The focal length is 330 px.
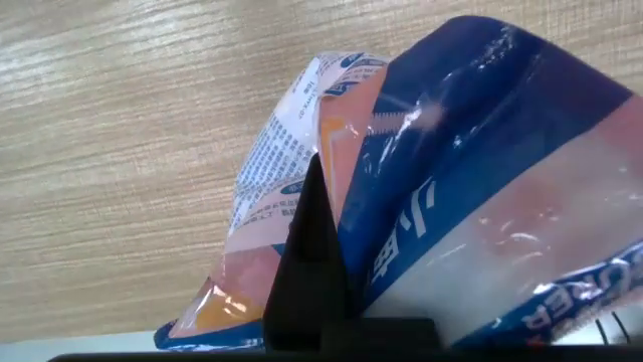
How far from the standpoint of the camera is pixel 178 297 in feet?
0.744

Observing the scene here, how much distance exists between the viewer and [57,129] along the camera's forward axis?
0.197 m

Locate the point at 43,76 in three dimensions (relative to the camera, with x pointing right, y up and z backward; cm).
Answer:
(-15.9, 5.9, -18.7)

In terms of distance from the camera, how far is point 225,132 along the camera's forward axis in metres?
0.183

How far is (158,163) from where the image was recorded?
195mm

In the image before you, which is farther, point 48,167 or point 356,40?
point 48,167

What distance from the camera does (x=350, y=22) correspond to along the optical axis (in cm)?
15.7

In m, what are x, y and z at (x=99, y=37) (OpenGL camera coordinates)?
(-0.119, 0.077, -0.175)

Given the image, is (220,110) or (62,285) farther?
(62,285)

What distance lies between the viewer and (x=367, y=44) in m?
0.159

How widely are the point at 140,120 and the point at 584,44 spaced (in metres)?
0.227

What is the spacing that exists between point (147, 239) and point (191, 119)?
89mm

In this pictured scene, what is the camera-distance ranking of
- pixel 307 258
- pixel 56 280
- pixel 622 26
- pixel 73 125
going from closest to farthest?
pixel 307 258
pixel 622 26
pixel 73 125
pixel 56 280

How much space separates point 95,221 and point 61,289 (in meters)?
0.072

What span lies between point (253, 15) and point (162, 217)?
0.132 m

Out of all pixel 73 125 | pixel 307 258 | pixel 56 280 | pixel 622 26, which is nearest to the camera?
pixel 307 258

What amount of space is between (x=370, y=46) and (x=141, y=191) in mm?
159

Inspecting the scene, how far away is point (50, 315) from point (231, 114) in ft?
0.734

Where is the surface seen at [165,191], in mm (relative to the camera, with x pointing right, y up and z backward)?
(-95, -7, -200)

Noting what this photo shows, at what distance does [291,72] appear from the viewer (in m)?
0.167

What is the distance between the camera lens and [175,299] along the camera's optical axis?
22.8cm

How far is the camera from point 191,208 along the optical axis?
0.662ft

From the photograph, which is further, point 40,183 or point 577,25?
point 40,183
